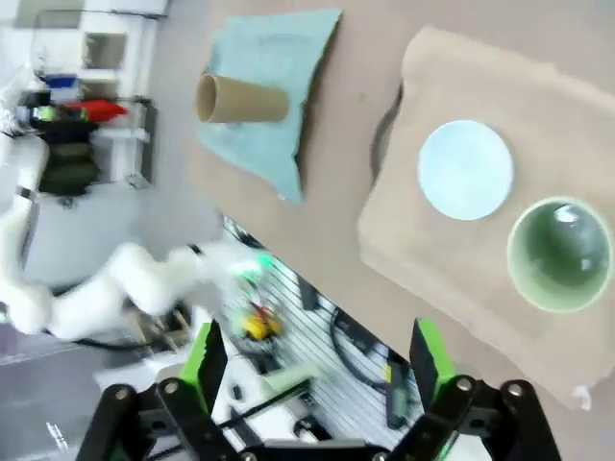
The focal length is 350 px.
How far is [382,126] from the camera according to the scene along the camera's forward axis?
1.584 feet

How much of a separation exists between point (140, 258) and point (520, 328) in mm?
843

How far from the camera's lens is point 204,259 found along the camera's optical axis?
0.92 metres

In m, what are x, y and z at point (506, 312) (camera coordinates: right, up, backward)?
(0.239, -0.091, -0.377)

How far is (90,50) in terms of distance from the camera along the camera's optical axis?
2690 millimetres

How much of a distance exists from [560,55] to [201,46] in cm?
284.9

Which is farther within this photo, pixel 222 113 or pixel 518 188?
pixel 222 113

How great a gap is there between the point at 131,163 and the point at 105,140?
454 millimetres

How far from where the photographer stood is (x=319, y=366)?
0.91 metres

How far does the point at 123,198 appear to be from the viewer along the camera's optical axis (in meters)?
3.80

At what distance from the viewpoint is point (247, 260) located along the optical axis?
995 mm

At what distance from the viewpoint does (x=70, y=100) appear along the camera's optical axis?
9.021ft

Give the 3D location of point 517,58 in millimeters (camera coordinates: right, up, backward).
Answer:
(247, 217, -329)

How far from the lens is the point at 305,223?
0.65 meters

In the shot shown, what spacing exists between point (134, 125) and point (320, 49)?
367.7cm

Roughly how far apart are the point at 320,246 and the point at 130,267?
1.687 ft

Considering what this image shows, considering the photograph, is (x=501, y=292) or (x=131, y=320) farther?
(x=131, y=320)

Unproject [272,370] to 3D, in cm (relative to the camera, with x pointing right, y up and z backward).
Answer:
(-11.9, -39.6, -99.2)

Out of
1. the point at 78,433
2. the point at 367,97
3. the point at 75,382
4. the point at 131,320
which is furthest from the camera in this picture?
the point at 131,320

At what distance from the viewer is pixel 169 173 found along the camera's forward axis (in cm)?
324.5

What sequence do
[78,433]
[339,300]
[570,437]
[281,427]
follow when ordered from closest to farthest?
[570,437] → [339,300] → [281,427] → [78,433]

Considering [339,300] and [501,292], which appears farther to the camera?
[339,300]

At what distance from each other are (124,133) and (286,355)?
342.7 centimetres
